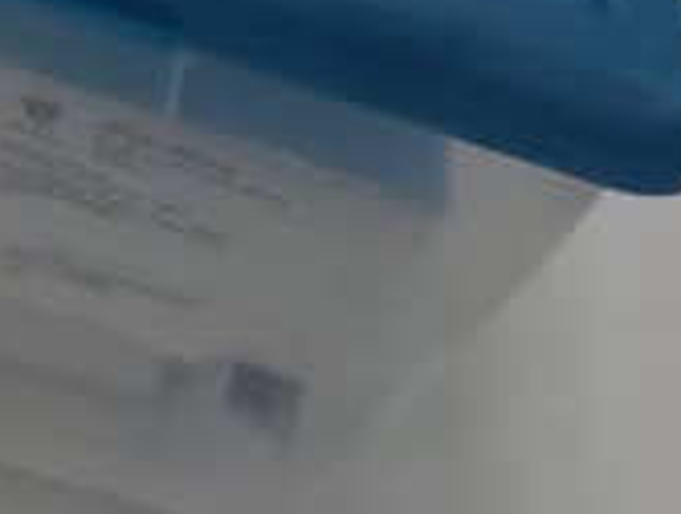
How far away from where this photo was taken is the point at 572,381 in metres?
0.516

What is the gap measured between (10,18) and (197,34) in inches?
1.92

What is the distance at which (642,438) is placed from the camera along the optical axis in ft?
1.651

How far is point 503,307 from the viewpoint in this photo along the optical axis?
53.7 centimetres

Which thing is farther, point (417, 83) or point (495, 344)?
point (495, 344)

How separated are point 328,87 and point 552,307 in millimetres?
344

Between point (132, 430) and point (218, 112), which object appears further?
point (132, 430)

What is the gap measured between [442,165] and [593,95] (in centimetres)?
4.8

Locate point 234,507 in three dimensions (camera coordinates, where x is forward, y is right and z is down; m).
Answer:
(0.407, -0.035, 0.083)

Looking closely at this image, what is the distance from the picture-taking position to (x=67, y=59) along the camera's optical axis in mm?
252

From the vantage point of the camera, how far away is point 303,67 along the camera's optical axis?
0.721 feet

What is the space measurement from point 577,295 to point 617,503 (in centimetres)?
11.7

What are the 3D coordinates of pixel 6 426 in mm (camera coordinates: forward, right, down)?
(397, -108, 55)

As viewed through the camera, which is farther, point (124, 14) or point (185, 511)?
point (185, 511)

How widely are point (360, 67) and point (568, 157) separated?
0.137 ft

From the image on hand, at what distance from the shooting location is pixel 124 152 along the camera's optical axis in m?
0.281

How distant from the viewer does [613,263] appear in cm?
59.1

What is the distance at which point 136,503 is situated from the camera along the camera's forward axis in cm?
39.6

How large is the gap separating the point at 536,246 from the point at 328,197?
0.050 m

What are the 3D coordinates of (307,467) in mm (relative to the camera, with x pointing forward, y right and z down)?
(424, -11, 72)

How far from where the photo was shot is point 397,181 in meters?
0.273
